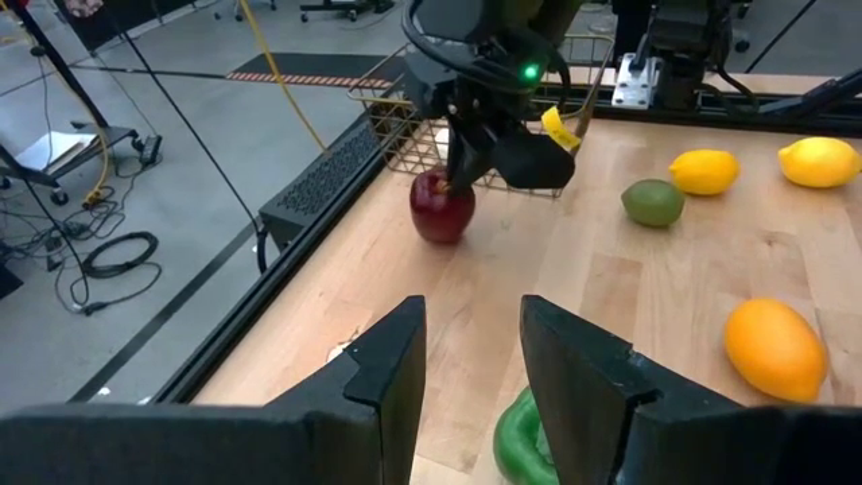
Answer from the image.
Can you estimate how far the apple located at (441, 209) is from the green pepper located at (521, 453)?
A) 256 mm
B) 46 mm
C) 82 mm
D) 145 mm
A
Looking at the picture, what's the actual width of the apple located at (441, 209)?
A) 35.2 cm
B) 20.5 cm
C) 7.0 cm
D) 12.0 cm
C
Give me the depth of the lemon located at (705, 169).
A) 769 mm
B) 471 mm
B
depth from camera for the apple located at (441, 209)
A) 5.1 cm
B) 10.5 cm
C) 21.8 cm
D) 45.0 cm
D
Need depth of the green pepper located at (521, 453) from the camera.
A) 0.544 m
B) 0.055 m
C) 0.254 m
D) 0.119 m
C
